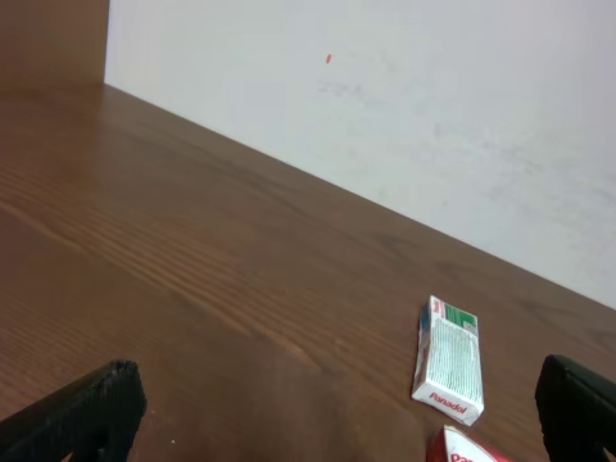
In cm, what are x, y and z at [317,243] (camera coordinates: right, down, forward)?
(1.2, 1.4, 48.3)

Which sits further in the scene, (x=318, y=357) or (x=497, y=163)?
(x=497, y=163)

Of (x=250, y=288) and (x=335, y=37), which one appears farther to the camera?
(x=335, y=37)

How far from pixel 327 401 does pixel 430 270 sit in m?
0.259

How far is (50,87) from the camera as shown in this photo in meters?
0.617

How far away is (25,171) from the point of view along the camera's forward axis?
43.4 centimetres

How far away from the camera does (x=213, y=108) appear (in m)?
0.658

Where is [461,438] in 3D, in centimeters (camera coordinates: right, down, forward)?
(10.0, 13.6, 26.5)

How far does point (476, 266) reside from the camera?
1.826ft

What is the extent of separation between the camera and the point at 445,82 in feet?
1.746

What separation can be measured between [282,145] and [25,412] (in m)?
0.596

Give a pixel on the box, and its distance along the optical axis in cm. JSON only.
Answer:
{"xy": [451, 361], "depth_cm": 33.1}

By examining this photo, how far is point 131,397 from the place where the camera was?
3.69 inches

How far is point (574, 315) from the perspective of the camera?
0.522m

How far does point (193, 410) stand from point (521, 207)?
494mm

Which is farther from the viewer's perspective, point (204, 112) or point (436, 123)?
point (204, 112)

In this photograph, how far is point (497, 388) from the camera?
0.365 meters

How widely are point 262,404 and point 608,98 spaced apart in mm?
517
